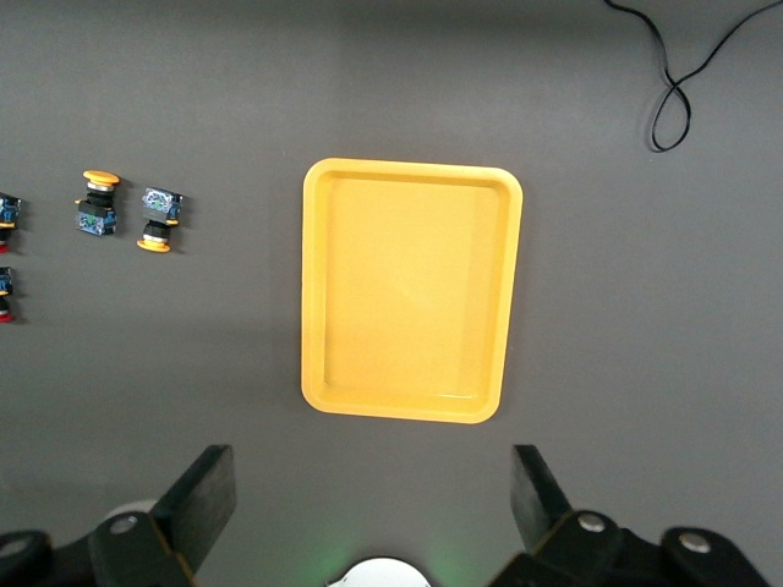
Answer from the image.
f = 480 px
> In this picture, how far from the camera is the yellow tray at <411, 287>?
627 mm
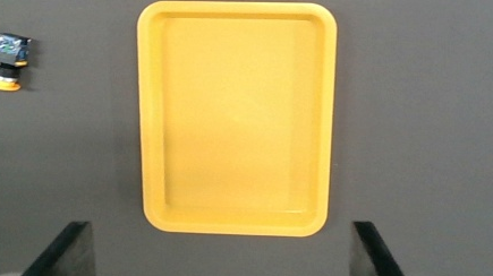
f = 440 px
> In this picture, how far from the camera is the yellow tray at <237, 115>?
635 mm
